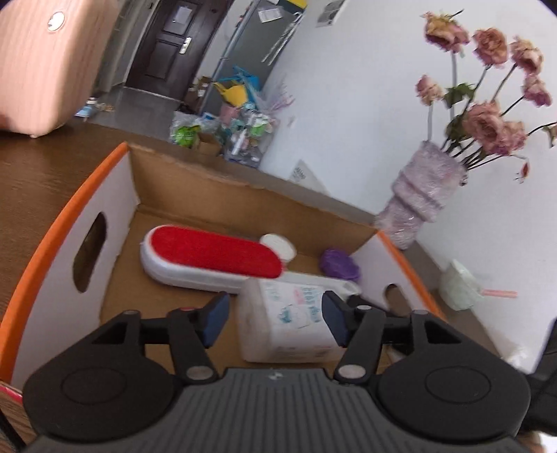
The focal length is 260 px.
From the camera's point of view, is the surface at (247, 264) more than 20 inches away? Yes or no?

No.

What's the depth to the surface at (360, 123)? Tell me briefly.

43.3 inches, roughly.

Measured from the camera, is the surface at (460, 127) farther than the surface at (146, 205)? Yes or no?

Yes.

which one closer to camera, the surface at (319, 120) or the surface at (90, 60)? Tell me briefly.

Pretty sure it's the surface at (90, 60).

